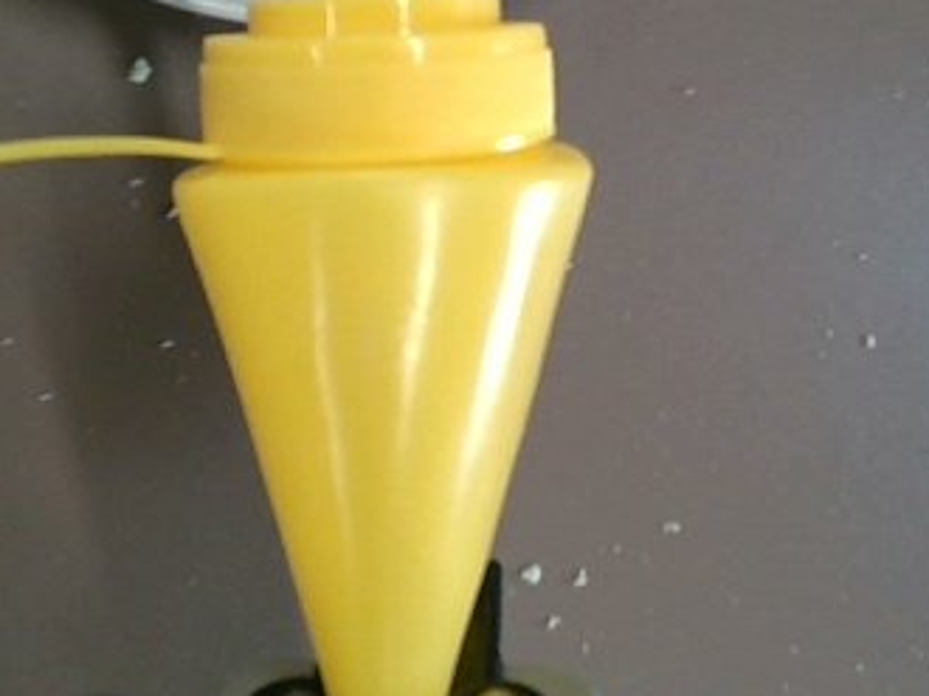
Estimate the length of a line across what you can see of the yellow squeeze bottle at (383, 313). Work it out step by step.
True span ≈ 3.6 cm
Edge pixels: (199, 267), (543, 354)
Apparent span = √((543 − 199)² + (354 − 267)²) = 355 px
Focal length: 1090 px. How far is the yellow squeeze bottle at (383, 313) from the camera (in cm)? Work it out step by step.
Distance from the camera = focal length × true span ÷ apparent span = 1090 × 3.6 ÷ 355 = 11.1 cm
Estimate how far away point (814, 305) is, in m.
0.282
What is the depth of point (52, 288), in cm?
21.9
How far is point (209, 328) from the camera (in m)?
0.232
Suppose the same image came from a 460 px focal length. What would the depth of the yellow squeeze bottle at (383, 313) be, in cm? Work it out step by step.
Distance from the camera = focal length × true span ÷ apparent span = 460 × 3.6 ÷ 355 = 4.7 cm
